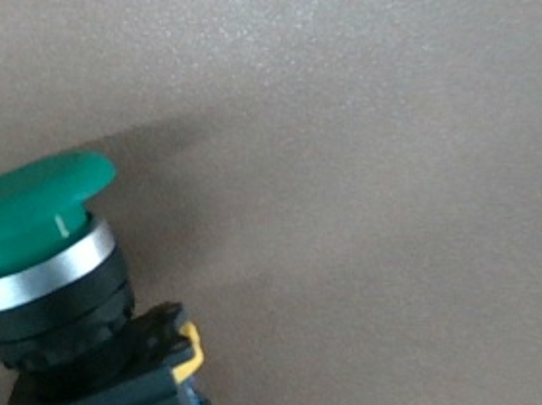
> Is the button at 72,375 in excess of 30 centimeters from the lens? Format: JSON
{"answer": false}
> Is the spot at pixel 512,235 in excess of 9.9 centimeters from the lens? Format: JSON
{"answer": true}
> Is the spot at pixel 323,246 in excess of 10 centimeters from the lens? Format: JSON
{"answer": true}
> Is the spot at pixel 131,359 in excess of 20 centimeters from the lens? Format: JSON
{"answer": false}
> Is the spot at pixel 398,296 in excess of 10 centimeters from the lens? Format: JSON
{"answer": true}
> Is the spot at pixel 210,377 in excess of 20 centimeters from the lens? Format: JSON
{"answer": false}
